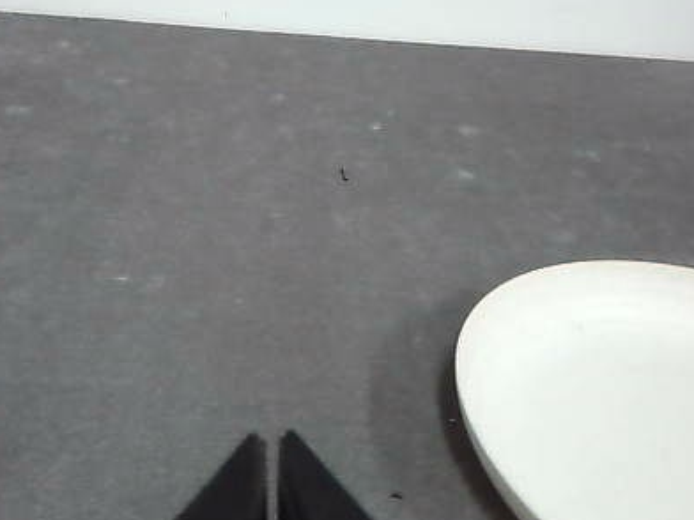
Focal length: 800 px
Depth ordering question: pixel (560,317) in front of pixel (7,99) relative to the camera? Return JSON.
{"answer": true}
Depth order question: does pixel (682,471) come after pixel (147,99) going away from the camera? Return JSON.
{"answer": false}
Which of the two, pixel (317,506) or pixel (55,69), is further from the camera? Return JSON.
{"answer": "pixel (55,69)"}
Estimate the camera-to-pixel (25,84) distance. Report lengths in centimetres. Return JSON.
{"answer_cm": 54.3}
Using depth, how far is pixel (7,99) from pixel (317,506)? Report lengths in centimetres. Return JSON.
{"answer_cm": 49.1}
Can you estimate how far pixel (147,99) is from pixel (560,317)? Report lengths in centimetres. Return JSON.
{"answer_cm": 32.5}
